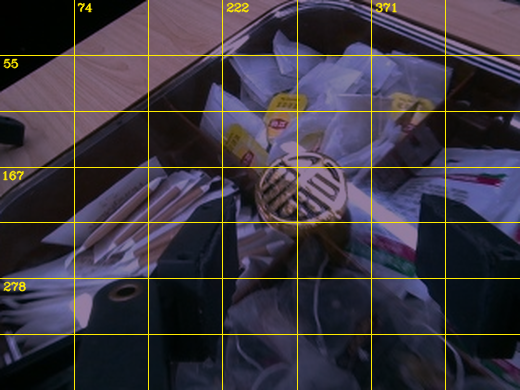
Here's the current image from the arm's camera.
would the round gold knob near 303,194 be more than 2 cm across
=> yes
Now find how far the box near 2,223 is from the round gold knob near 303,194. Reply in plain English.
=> Looks like 15.4 cm.
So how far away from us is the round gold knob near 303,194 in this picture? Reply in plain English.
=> Estimated at 12.7 cm.
